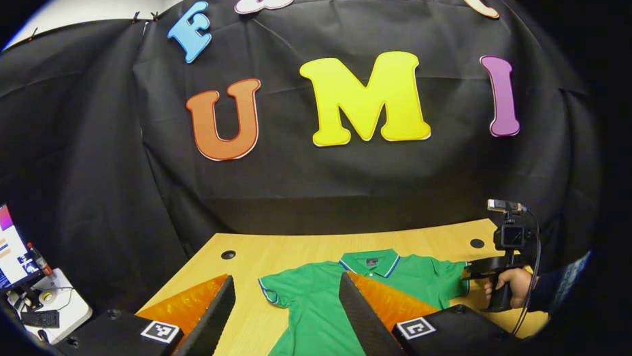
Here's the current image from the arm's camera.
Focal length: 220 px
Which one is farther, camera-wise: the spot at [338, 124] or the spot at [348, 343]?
spot at [338, 124]
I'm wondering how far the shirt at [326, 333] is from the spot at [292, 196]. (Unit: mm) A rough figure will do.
453
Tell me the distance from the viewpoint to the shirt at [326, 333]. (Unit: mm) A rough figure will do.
317
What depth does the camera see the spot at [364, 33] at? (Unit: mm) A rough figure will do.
501
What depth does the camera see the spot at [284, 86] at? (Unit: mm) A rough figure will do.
598
